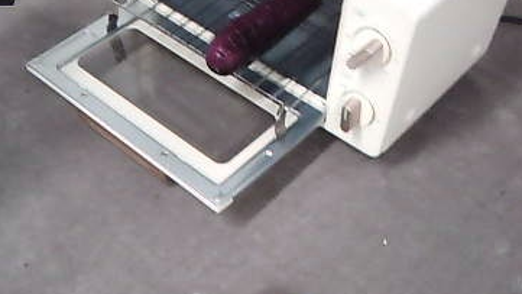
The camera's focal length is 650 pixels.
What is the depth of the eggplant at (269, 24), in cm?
61.8
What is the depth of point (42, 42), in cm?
79.3
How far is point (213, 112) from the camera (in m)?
0.719
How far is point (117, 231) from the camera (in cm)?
63.4
